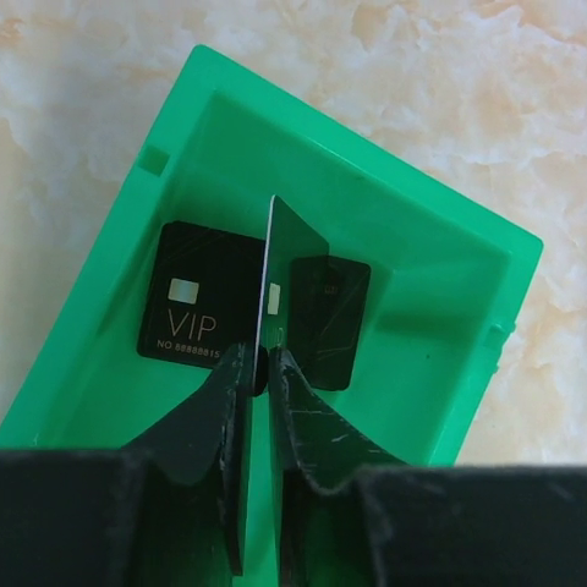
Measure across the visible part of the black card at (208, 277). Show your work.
True span ≈ 5.4 cm
Edge pixels: (191, 363), (218, 230)
Span in the image = sqrt((218 - 191)^2 + (363 - 230)^2) = 136 px
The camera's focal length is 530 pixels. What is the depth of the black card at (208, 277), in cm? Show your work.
Depth = focal length * true span / span in the image = 530 * 5.4 / 136 = 21.0 cm
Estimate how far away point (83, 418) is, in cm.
20.7
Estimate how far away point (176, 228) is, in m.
0.209
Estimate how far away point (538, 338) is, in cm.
25.1
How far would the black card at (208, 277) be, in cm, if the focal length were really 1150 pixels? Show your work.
Depth = focal length * true span / span in the image = 1150 * 5.4 / 136 = 45.7 cm
